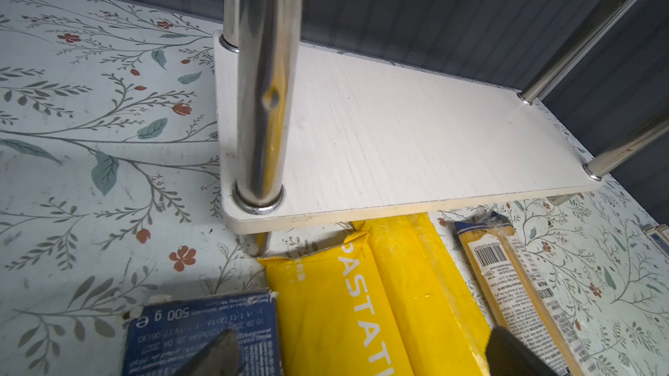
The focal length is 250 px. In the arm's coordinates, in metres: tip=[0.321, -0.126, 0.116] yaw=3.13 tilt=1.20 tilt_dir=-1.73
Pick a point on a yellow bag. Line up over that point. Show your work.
Yellow bag: pixel (348, 373)
Where the gripper would land: (318, 372)
Error right in the image ≈ 0.018 m
Error up in the image ≈ 0.000 m
Image right, in the arm's axes = (cos(yaw), sin(yaw)) = (cos(3.13), sin(3.13)) = (-1.000, 0.012)
Image up, in the arm's axes = (-sin(yaw), cos(yaw)) = (-0.012, -1.000)
Move = error right × image right + error up × image up = 0.018 × (-1.000, 0.012) + 0.000 × (-0.012, -1.000) = (-0.018, 0.000) m
New position = tip + move = (0.321, -0.126) + (-0.018, 0.000) = (0.303, -0.126) m
Distance to move = √((-0.018)² + 0.000²) = 0.018 m
Lined up before the move (within 0.02 m)? 0.018 < 0.02, so yes
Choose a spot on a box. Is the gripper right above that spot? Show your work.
Box: pixel (174, 327)
Where the gripper would land: (318, 372)
Error right in the image ≈ -0.079 m
Error up in the image ≈ 0.014 m
Image right, in the arm's axes = (cos(yaw), sin(yaw)) = (cos(3.13), sin(3.13)) = (-1.000, 0.012)
Image up, in the arm's axes = (-sin(yaw), cos(yaw)) = (-0.012, -1.000)
Move = error right × image right + error up × image up = -0.079 × (-1.000, 0.012) + 0.014 × (-0.012, -1.000) = (0.079, -0.015) m
New position = tip + move = (0.321, -0.126) + (0.079, -0.015) = (0.400, -0.141) m
Distance to move = √(0.079² + (-0.015)²) = 0.080 m
Lined up (within 0.02 m)? 0.080 ≥ 0.02, so no
